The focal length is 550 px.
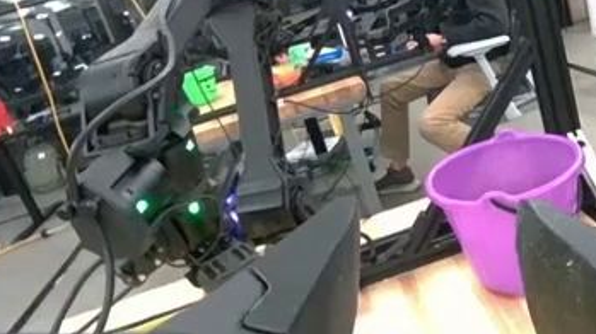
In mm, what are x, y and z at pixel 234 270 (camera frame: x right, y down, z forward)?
(-54, 92, 519)

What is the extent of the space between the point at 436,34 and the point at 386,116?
58.9 centimetres

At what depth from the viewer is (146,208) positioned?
46.5cm

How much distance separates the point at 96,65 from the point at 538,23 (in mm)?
460

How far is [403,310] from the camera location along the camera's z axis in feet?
2.054

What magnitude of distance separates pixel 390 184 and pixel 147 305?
2040 mm

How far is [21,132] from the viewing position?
412.6cm

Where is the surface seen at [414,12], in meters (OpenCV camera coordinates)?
(0.450, -0.599, 2.071)

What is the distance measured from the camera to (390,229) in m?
0.809

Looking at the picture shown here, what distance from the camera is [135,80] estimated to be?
482 millimetres

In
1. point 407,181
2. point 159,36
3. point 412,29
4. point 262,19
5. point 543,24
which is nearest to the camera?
point 159,36

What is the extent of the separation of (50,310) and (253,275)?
3.327m

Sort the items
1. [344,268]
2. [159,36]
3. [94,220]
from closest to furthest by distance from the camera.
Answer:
[344,268]
[94,220]
[159,36]

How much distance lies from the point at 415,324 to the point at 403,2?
1686 millimetres

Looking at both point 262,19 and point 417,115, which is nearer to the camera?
point 262,19

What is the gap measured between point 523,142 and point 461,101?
5.547 feet

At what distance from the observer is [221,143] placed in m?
1.921

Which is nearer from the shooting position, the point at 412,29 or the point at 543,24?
the point at 543,24

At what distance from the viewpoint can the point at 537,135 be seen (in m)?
0.597

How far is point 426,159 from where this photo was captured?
9.627ft

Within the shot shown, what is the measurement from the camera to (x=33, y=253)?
407.5 cm

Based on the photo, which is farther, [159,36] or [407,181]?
[407,181]

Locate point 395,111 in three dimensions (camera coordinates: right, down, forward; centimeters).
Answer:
(47.3, -26.8, 262.3)
